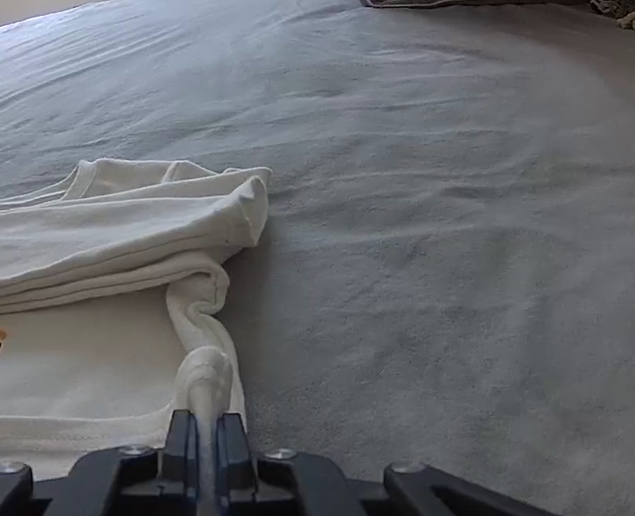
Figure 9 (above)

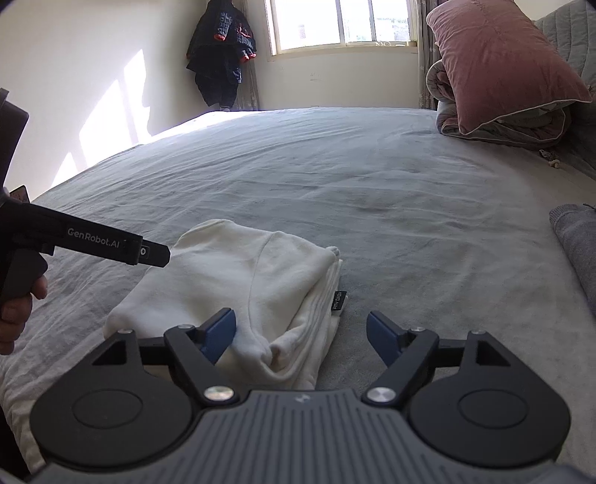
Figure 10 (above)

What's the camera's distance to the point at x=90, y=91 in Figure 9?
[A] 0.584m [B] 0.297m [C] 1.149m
A
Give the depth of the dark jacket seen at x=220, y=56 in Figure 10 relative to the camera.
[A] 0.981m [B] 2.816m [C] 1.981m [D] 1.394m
C
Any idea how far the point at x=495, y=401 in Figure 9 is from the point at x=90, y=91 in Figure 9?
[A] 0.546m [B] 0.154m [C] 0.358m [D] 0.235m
A
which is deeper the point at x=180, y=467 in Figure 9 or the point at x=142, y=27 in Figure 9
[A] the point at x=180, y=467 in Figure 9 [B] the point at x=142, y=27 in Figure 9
B
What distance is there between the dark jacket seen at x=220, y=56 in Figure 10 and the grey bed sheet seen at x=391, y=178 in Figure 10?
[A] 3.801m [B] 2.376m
B
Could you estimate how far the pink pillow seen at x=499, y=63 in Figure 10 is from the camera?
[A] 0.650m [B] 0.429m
B
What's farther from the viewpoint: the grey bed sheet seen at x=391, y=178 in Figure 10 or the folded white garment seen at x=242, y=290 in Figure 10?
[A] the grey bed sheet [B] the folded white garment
A
